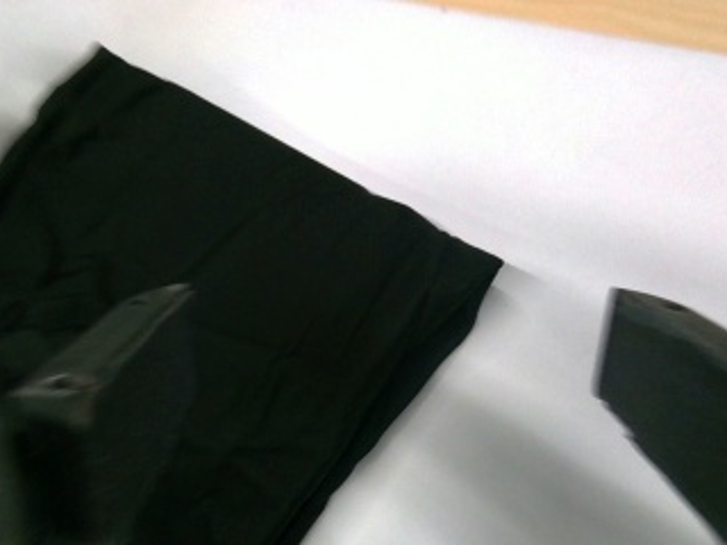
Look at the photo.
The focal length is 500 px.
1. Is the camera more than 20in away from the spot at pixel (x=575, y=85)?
No
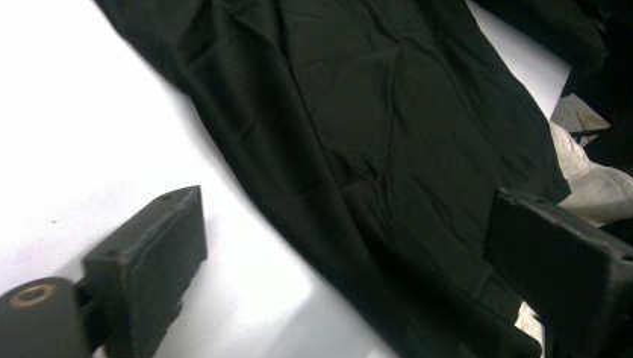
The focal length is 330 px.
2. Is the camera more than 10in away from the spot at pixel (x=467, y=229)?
No
